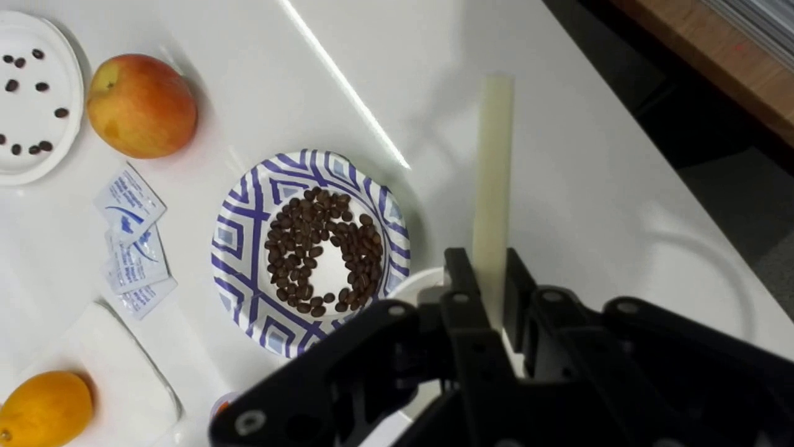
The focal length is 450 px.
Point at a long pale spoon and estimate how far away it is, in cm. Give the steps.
Position in the image: (495, 154)
Edge pixels: (476, 201), (509, 203)
Size in pixels = √((509 − 476)² + (203 − 201)²) = 33 px
Actual size ≈ 1.1 cm
Distance from the camera = focal length × actual size / size in pixels = 450 × 1.1 / 33 = 15.0 cm
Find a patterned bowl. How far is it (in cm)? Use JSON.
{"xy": [240, 239], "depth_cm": 36.0}
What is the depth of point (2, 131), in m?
0.430
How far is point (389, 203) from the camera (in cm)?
32.0
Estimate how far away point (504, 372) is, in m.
0.090
